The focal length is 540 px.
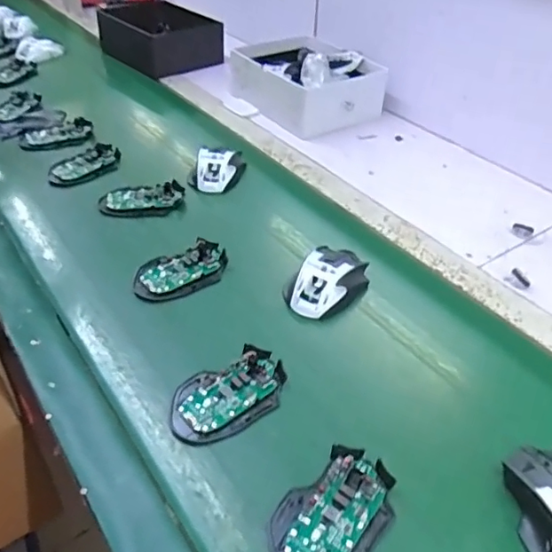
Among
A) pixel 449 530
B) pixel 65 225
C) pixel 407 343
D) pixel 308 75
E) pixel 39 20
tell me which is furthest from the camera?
pixel 39 20

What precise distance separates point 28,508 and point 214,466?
0.367 m

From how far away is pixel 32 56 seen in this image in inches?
45.00

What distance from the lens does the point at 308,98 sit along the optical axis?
35.09 inches

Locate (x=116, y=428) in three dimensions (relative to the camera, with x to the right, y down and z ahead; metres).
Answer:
(-0.142, 0.135, 0.479)

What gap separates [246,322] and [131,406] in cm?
15.3

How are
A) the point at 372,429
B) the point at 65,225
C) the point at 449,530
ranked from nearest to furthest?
the point at 449,530 → the point at 372,429 → the point at 65,225

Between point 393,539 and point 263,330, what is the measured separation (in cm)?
24.6

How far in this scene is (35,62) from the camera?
3.714 ft

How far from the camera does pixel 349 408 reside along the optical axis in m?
0.506

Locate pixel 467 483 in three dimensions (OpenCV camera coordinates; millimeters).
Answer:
(158, 171, 445)

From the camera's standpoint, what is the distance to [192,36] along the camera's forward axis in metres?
1.163

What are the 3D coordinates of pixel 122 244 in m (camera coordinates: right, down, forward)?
(-0.198, -0.041, 0.693)

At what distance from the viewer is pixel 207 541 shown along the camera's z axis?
41.2cm

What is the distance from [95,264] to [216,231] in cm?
15.7

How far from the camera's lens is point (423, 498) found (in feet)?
1.419

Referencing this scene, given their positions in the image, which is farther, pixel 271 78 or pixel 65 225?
pixel 271 78

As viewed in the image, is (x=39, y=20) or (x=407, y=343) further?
(x=39, y=20)

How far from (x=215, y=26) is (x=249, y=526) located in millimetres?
1067

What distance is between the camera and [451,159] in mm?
889

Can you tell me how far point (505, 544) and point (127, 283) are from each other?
458 mm

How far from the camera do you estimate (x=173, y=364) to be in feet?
1.777

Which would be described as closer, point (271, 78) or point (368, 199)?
point (368, 199)
